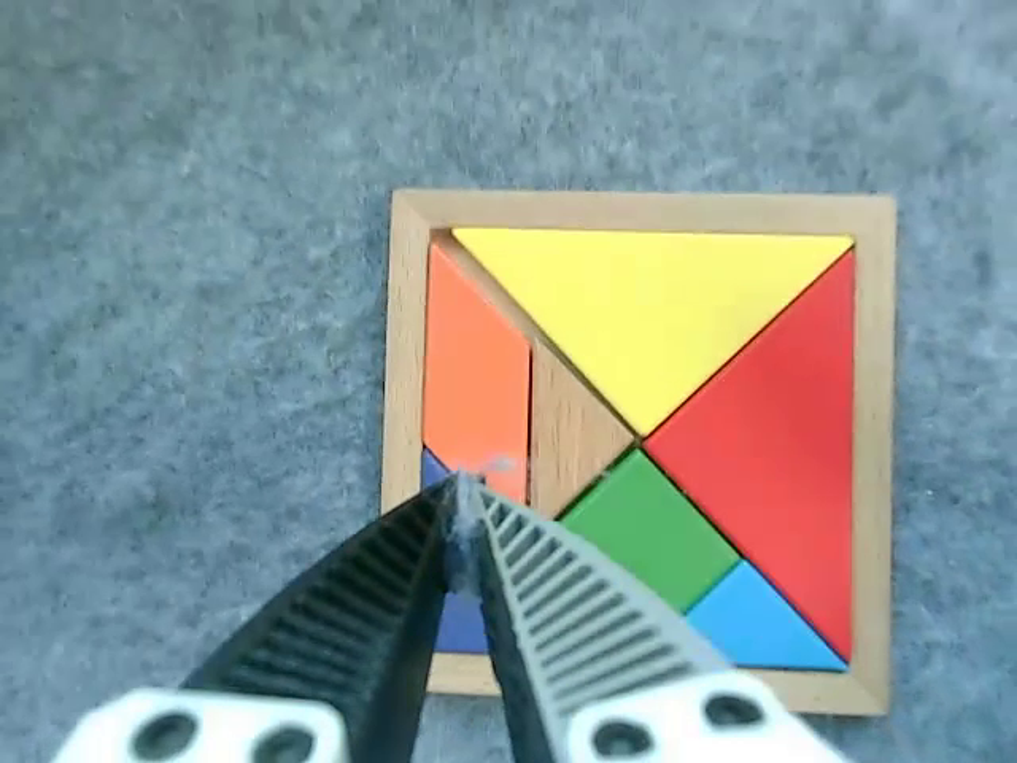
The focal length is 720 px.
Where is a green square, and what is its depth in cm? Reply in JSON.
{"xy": [645, 533], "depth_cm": 17.0}
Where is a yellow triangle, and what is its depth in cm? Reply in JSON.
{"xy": [652, 294], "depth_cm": 17.3}
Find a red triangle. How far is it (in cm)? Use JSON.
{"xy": [779, 437], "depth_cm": 17.0}
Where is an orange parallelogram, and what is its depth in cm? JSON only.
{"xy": [475, 374], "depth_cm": 17.7}
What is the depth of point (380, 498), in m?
0.183
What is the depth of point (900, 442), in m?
0.179
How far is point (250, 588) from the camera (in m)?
0.183
